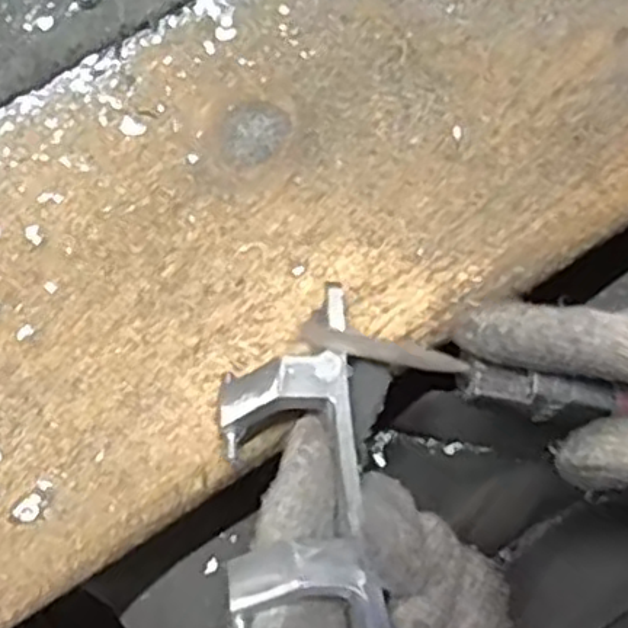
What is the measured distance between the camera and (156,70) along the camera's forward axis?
0.388m

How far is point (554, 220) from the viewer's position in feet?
1.300

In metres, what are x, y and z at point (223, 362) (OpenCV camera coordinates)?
(-0.040, 0.021, 0.372)

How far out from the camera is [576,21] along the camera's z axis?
0.408 meters

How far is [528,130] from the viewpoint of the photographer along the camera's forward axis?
0.400 meters

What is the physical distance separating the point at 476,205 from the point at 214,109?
0.422 ft

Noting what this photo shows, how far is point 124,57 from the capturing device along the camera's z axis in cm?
38.7

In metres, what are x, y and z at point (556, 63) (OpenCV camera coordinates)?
(0.115, -0.120, 0.405)

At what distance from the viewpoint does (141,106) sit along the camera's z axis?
38.5cm

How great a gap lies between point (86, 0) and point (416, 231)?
0.189 m

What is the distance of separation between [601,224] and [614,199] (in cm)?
1.3

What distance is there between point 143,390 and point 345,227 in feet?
0.379

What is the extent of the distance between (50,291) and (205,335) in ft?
0.235

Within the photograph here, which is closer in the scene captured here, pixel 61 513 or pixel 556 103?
pixel 61 513

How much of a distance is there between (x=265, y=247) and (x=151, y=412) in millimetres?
88

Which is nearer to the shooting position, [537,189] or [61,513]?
[61,513]

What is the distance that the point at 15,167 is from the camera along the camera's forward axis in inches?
14.79

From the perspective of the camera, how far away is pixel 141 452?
363 millimetres

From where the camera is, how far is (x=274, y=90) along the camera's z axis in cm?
39.2

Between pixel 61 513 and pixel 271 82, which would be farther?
pixel 271 82

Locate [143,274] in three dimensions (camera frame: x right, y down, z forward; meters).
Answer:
(-0.077, -0.018, 0.376)
